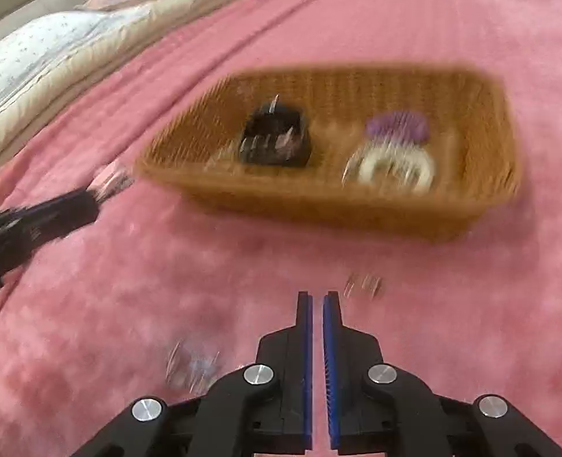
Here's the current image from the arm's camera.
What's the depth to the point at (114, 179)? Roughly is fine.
Roughly 180 mm from the viewpoint.

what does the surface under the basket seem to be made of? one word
Fabric

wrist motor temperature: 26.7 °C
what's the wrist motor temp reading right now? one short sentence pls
The wrist motor temperature is 26.7 °C.

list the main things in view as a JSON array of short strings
["brown basket", "black object", "purple object", "white ring-shaped object", "small pale items", "pink blanket", "black gripper fingers"]

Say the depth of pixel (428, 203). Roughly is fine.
It's roughly 173 mm from the lens.

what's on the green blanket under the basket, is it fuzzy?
The blanket is pink, and looks fuzzy.

